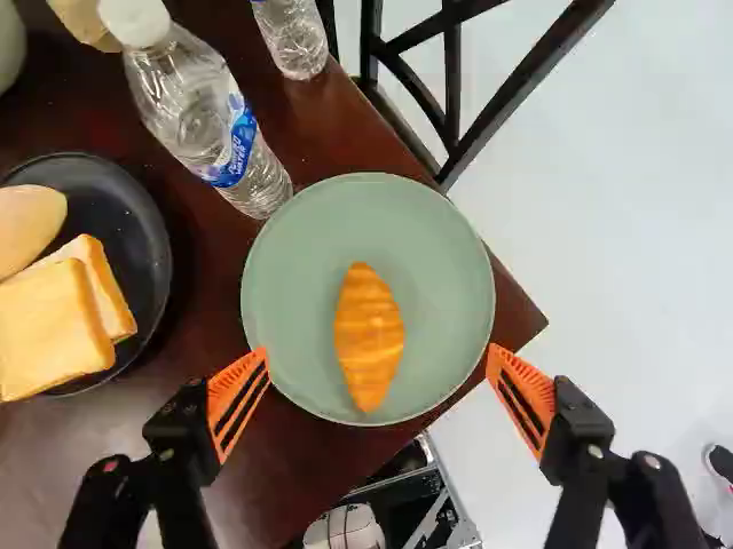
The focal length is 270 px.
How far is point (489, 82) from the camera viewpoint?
1.06 m

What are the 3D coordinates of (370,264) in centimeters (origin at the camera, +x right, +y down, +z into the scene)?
(-0.9, -2.3, 29.0)

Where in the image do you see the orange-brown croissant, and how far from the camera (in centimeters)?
(369, 336), 24.8 centimeters

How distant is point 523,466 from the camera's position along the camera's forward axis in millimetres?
968

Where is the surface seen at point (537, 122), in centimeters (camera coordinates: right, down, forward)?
(62.4, -64.4, 105.8)

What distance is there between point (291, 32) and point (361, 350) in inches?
11.99

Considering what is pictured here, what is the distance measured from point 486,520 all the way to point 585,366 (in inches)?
26.16

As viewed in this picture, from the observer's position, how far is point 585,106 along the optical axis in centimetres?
107.1

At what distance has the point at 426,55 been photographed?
1.06 m

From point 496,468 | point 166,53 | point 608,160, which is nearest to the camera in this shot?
point 166,53

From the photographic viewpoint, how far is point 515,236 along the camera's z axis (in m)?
1.03

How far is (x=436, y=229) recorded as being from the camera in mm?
288

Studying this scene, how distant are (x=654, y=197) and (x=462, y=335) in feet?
4.39

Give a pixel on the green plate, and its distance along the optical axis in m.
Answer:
(447, 257), 0.289 m

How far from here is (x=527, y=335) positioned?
11.40 inches

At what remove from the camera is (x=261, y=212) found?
27.8 cm

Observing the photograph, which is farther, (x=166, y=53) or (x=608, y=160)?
(x=608, y=160)

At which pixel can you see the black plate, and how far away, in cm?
[150,245], 28.6 cm

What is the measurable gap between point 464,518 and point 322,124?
71.6 cm

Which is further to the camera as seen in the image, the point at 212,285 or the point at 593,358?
the point at 593,358
